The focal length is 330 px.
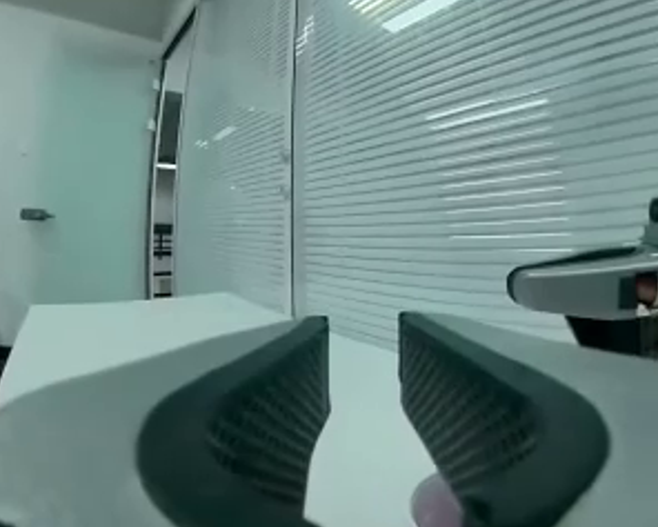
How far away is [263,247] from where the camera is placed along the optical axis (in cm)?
100.0

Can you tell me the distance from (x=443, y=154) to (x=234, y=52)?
1079 millimetres

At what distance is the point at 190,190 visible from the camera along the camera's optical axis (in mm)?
1501

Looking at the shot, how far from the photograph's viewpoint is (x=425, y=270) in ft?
1.988

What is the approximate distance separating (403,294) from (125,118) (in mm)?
2621

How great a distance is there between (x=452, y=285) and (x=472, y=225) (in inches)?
4.35

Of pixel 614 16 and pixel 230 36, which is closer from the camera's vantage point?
pixel 614 16

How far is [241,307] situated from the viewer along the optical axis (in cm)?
102.4

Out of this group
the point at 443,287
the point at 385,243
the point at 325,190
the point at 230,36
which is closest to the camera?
the point at 443,287

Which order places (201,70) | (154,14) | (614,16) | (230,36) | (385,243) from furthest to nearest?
(154,14) > (201,70) > (230,36) > (385,243) > (614,16)

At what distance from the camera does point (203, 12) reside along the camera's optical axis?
1505 millimetres

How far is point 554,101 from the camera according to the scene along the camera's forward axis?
0.391 meters

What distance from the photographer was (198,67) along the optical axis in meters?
1.491

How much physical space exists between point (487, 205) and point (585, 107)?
8.41 inches

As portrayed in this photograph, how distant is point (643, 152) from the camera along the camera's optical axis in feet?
1.036

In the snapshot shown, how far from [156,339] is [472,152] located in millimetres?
760

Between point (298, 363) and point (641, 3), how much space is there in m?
0.592

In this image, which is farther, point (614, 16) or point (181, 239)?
point (181, 239)

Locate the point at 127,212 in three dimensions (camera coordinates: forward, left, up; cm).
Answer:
(238.2, 153.6, 31.4)

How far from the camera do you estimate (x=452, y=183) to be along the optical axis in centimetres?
54.5

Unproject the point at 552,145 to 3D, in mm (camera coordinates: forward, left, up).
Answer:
(409, -329, 156)

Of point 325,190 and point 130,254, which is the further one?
point 130,254

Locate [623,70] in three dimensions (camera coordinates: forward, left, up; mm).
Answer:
(305, -407, 235)
